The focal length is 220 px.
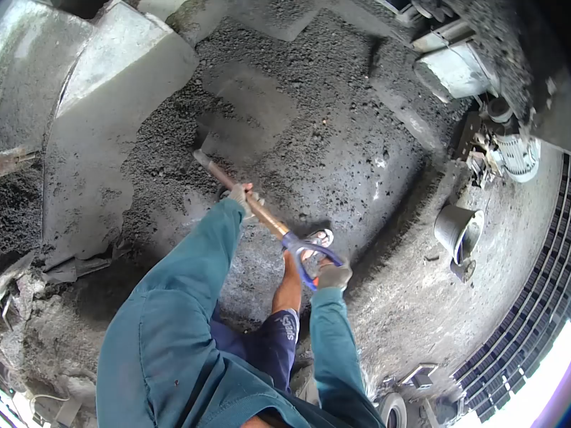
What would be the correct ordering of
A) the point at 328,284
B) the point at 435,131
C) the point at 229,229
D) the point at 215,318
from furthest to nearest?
the point at 215,318, the point at 435,131, the point at 328,284, the point at 229,229

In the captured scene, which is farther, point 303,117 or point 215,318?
point 215,318

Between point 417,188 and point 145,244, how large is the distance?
60.63 inches

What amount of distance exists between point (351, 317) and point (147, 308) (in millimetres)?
1085

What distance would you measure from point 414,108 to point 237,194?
0.895 meters

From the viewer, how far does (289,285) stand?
869mm

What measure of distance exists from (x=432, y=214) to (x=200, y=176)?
114.5cm

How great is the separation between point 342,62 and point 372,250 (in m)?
0.946

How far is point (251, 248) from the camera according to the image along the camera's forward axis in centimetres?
110.7

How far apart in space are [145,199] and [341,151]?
1004 millimetres

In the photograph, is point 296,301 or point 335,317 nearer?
point 335,317

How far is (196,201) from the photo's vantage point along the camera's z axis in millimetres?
1028

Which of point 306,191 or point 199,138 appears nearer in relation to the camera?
point 199,138

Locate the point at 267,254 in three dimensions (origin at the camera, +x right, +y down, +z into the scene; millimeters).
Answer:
(-93, 205, 1112)

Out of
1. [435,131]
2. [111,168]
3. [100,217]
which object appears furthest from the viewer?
[435,131]

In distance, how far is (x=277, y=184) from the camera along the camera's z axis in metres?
1.027

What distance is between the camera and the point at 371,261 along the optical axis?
1059 mm

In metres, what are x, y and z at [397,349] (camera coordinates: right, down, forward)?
(0.857, 0.982, 1.239)

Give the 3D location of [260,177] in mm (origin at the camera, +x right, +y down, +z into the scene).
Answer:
(-115, -170, 1006)

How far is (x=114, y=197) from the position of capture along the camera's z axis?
796mm

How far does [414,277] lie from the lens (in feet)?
3.323

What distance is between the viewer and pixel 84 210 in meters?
0.637

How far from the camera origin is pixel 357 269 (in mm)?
1129
